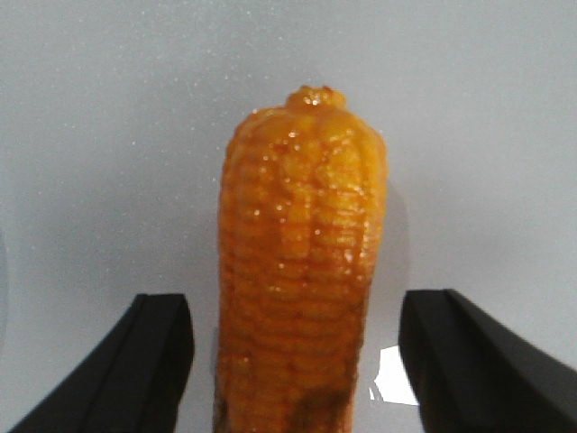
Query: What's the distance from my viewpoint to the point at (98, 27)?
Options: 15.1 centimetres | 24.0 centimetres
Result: 15.1 centimetres
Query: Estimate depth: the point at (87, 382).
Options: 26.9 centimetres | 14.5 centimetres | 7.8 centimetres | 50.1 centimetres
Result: 7.8 centimetres
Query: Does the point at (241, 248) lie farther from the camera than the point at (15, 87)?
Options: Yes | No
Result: No
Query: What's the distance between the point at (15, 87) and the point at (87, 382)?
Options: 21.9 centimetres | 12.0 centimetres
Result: 12.0 centimetres
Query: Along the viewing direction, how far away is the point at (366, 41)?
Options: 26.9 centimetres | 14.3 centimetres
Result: 14.3 centimetres
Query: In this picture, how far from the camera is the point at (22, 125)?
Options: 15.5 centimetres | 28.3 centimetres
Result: 15.5 centimetres
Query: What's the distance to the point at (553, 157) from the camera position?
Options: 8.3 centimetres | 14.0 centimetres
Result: 14.0 centimetres
